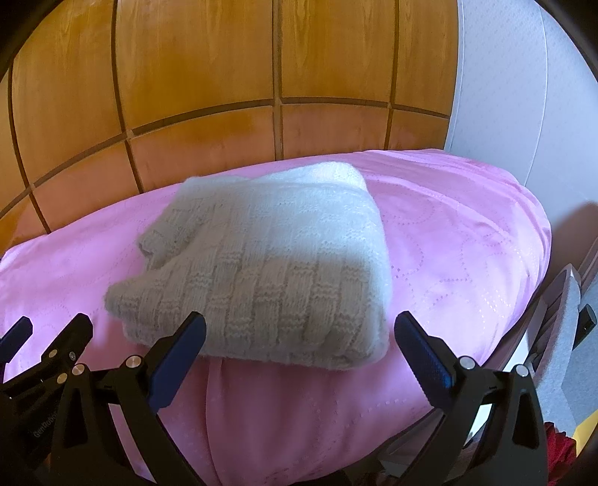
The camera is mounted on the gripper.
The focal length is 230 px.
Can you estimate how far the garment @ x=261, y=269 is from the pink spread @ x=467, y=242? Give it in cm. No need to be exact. 31 centimetres
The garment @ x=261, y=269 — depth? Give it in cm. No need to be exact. 15 centimetres
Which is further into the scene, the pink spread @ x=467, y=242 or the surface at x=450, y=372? the pink spread @ x=467, y=242
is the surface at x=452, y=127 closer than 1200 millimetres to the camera yes
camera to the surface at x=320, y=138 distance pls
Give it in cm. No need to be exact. 58 centimetres
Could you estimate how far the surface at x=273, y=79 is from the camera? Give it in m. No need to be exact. 0.43 metres
